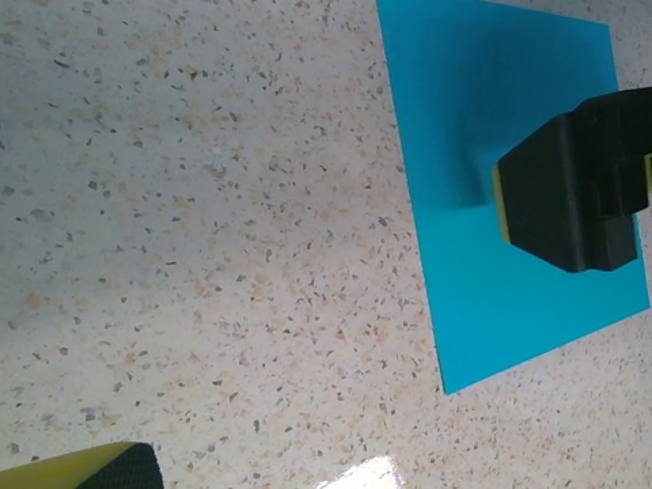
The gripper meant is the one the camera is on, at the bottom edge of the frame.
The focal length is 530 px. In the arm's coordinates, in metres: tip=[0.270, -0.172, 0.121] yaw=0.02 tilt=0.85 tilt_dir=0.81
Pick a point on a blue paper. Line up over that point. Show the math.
Blue paper: pixel (482, 72)
Spot straight below the gripper: (210, 399)
Gap right in the picture ≈ 0.132 m
Gap up in the picture ≈ 0.154 m
Picture right, in the arm's axes = (cos(yaw), sin(yaw)) = (cos(0.02), sin(0.02)) = (1.000, 0.020)
Picture up, in the arm's axes = (-sin(yaw), cos(yaw)) = (-0.020, 1.000)
Move = gap right × picture right + gap up × picture up = 0.132 × (1.000, 0.020) + 0.154 × (-0.020, 1.000) = (0.129, 0.157) m
New position = tip + move = (0.270, -0.172) + (0.129, 0.157) = (0.399, -0.015) m
Length of the move = √(0.129² + 0.157²) = 0.203 m
Lined up to begin with (within 0.02 m)? 0.203 ≥ 0.02, so no
